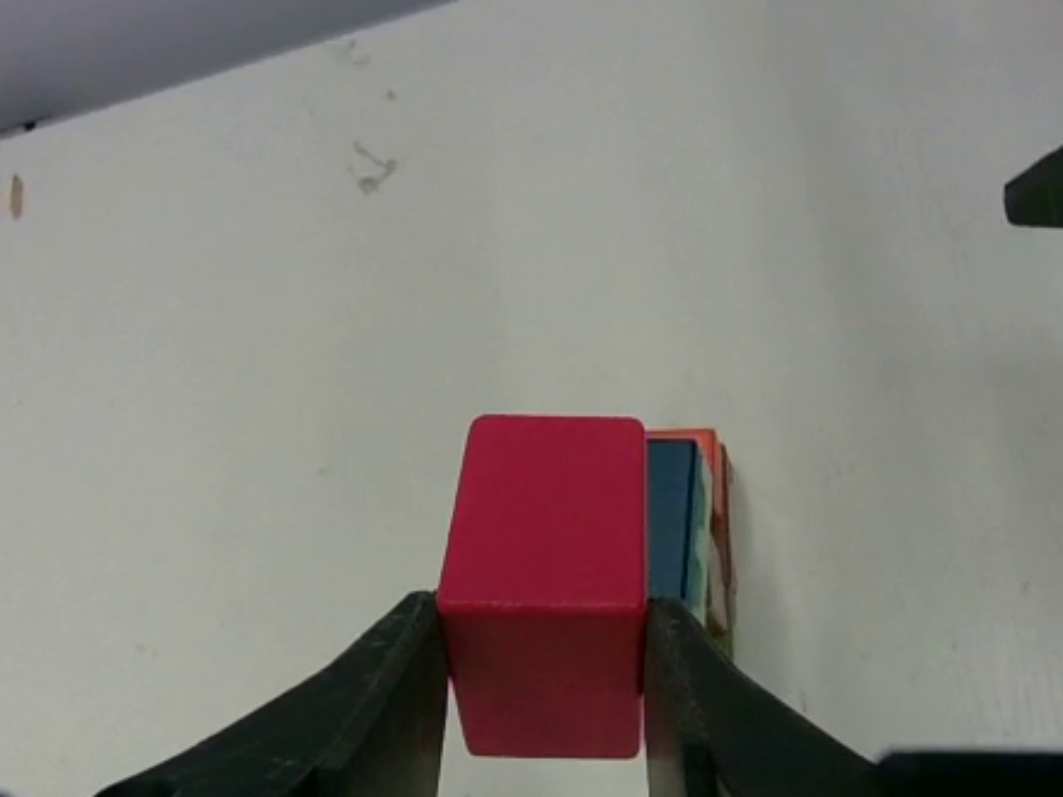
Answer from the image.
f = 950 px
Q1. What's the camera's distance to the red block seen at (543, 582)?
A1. The red block seen at (543, 582) sits about 14.7 cm away.

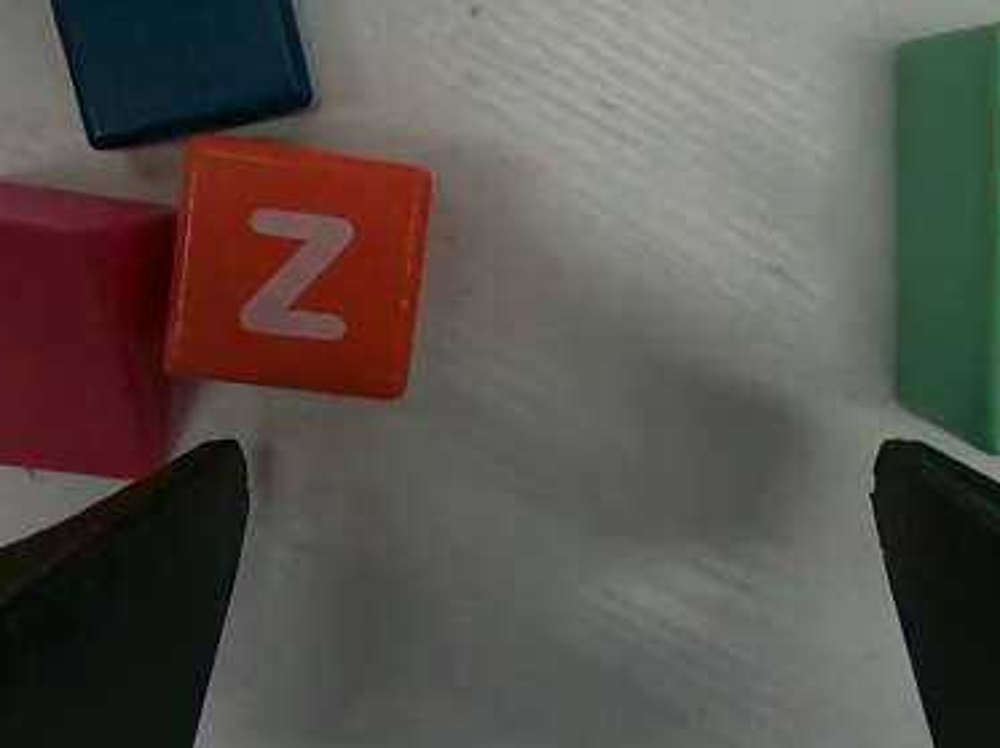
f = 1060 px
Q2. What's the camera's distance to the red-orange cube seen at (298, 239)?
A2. The red-orange cube seen at (298, 239) sits about 12.4 cm away.

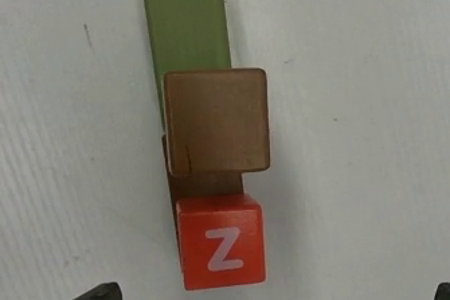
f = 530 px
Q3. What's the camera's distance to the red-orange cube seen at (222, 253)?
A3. The red-orange cube seen at (222, 253) sits about 18.7 cm away.

